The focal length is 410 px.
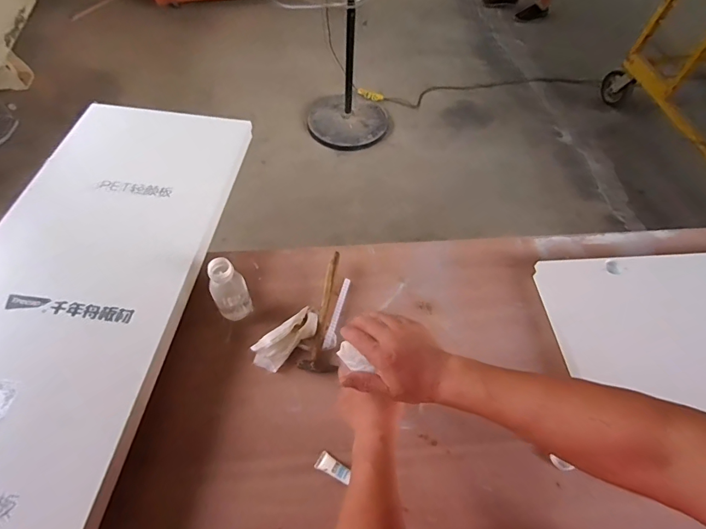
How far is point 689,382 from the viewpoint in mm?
778

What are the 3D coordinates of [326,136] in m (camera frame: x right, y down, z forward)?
(-0.145, -0.693, 2.237)

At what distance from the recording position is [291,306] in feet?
2.632

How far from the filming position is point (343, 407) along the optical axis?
23.29 inches

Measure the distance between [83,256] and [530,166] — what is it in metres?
1.958

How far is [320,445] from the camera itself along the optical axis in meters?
0.678

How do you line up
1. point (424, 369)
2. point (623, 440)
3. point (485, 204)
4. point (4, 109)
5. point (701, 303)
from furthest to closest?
1. point (4, 109)
2. point (485, 204)
3. point (701, 303)
4. point (424, 369)
5. point (623, 440)

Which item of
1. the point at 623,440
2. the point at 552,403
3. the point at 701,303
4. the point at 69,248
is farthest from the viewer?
the point at 701,303

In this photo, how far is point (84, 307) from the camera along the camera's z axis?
27.33 inches

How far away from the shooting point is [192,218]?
80.7cm

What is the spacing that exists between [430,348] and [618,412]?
202mm

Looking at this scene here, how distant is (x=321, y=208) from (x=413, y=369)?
5.424 feet

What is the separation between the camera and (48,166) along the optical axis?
2.766 feet

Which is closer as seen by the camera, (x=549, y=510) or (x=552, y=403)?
(x=552, y=403)

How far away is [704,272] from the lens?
33.79 inches

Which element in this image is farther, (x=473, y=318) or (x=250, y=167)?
(x=250, y=167)

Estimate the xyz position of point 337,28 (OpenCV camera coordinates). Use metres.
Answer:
(-0.079, -1.232, 2.145)

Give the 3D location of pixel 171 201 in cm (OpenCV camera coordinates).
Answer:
(-36.4, -12.6, 82.8)

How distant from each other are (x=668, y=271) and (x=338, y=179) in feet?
5.095

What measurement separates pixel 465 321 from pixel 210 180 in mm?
592

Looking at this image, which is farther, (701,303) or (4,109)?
(4,109)

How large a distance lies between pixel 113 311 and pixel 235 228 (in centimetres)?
116.5

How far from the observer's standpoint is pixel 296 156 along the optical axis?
84.16 inches
